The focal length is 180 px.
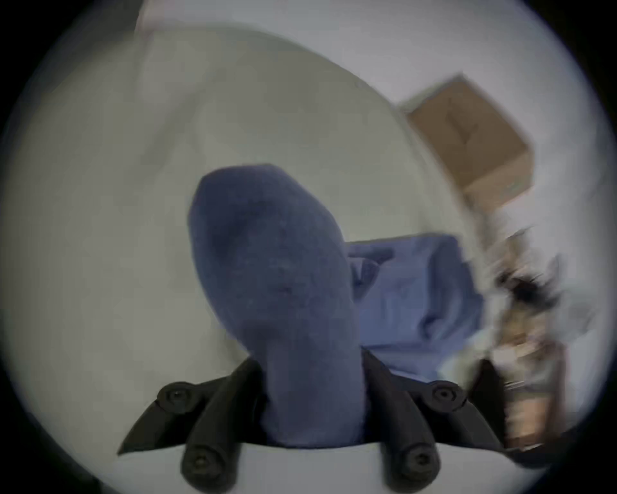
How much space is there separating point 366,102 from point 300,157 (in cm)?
46.9

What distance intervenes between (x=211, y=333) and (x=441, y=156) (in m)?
1.039

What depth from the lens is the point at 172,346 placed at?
0.084 meters

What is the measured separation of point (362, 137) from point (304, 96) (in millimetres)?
126

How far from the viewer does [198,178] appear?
0.398 feet

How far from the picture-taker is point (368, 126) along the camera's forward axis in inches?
12.85

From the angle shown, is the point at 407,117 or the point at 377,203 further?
the point at 407,117

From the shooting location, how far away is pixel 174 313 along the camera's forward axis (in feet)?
0.299

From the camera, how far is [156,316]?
0.084 metres

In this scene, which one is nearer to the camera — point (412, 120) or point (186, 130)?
point (186, 130)

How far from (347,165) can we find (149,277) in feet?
0.784

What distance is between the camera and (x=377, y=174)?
0.250 metres

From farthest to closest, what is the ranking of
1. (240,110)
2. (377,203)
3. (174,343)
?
(377,203)
(240,110)
(174,343)

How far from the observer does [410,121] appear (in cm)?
78.1

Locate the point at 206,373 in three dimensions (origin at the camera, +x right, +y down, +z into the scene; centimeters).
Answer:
(-6.6, 8.1, 8.7)

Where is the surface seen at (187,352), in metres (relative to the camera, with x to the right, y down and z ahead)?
(-0.077, 0.067, 0.087)

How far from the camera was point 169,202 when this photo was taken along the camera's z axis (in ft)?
0.348

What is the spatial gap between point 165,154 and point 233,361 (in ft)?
0.558

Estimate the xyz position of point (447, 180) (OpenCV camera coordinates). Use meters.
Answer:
(0.592, -0.287, 0.597)

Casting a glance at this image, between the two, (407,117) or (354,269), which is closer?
(354,269)

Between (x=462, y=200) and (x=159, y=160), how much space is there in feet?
3.233

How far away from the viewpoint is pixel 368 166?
0.246 m

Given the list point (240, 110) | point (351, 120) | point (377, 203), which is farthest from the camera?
point (351, 120)
